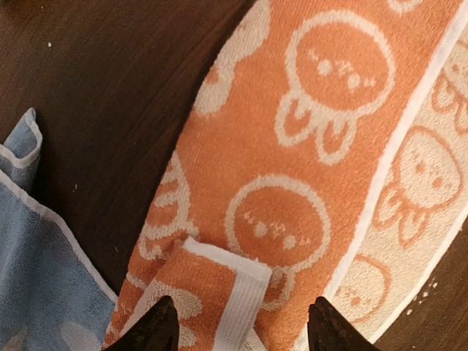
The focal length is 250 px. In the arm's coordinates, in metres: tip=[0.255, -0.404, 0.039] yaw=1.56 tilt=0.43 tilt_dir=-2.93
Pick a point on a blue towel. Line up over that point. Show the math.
Blue towel: pixel (57, 303)
Where the gripper would land: (243, 308)
Offset right in the picture ≈ -0.139 m
Offset up in the picture ≈ -0.036 m (measured parallel to the ground, though from here the point appears above the landing spot)
Picture right, in the arm's axes = (cos(yaw), sin(yaw)) = (cos(1.56), sin(1.56)) = (0.011, 1.000)
Picture up, in the arm's axes = (-sin(yaw), cos(yaw)) = (-1.000, 0.011)
Move = offset right * picture right + offset up * picture up = -0.139 * (0.011, 1.000) + (-0.036) * (-1.000, 0.011) = (0.034, -0.139) m
Target = tip + move = (0.255, -0.404) + (0.034, -0.139) = (0.289, -0.543) m
Length of the move = sqrt(0.034^2 + (-0.139)^2) = 0.143 m
Lined up before the move (within 0.02 m)? 0.143 >= 0.02, so no
